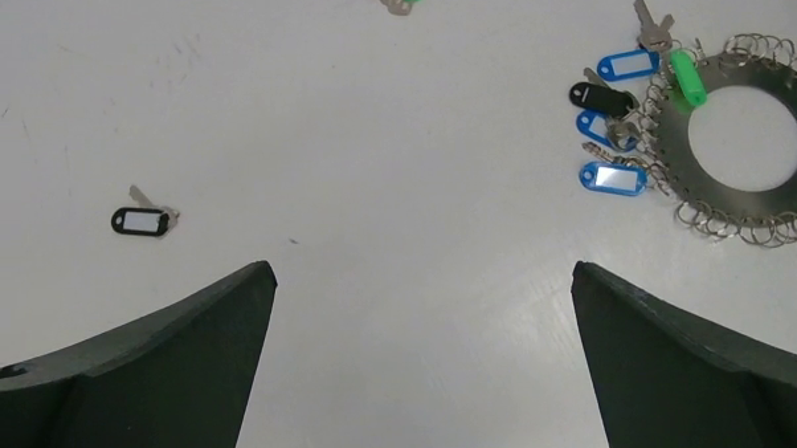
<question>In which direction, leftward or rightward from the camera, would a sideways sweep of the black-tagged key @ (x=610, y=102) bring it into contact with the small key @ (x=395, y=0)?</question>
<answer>leftward</answer>
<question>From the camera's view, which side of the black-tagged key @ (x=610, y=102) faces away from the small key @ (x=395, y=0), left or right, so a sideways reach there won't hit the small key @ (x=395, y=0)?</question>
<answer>right</answer>
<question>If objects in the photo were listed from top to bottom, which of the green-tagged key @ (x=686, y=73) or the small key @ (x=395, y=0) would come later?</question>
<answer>the green-tagged key</answer>
